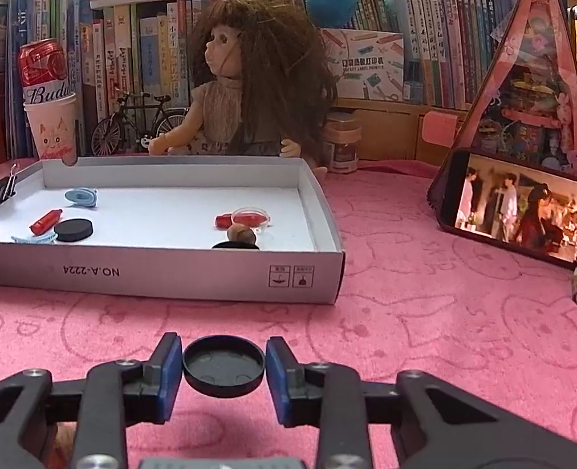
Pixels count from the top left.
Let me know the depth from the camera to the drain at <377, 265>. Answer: I don't see a drain.
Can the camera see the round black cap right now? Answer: yes
